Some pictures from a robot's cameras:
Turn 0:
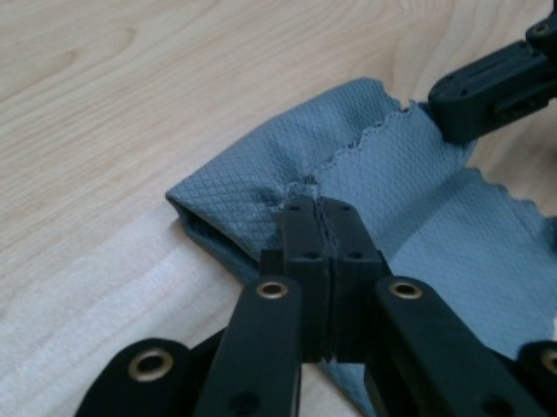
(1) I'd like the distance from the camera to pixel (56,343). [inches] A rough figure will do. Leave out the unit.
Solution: 5
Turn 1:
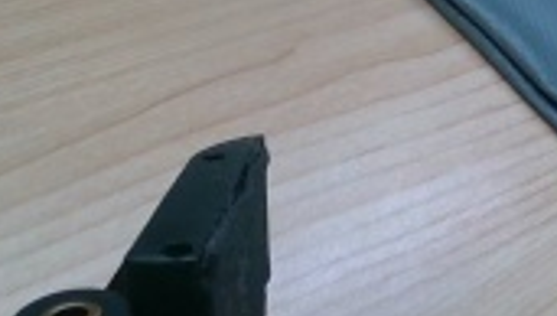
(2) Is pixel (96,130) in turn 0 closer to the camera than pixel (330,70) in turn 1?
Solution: yes
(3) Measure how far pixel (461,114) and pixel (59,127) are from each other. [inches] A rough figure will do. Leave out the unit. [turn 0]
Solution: 6
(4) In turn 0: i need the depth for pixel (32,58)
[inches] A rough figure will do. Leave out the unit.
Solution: 7
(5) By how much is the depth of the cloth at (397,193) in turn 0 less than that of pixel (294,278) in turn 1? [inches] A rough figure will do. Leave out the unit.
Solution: 1
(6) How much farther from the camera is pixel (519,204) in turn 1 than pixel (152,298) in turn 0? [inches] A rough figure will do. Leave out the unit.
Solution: 2
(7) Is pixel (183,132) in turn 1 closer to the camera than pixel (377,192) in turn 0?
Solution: no
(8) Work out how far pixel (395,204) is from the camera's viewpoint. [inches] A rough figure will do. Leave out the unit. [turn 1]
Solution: 7
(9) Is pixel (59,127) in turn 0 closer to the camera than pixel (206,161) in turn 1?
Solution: no
